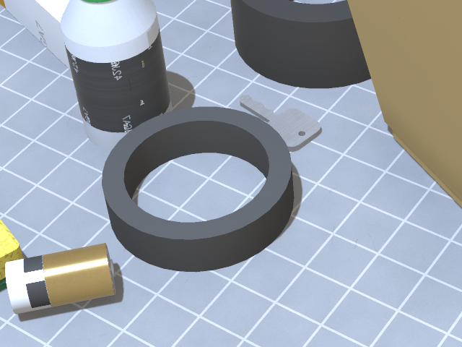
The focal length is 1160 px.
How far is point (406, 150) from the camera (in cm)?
63.0
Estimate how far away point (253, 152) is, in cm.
62.7
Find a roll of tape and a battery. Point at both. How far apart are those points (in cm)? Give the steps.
Roll of tape: at (211, 236), depth ≈ 56.7 cm
Battery: at (60, 278), depth ≈ 55.8 cm
Difference in the image plane ≈ 7.5 cm
Depth difference = 56.7 - 55.8 = 0.9 cm
Straight-line distance = √(difference in the image plane² + depth difference²) = √(7.5² + 0.9²) = 7.6 cm
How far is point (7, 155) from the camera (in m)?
0.659
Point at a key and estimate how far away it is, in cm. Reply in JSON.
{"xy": [286, 123], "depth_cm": 65.2}
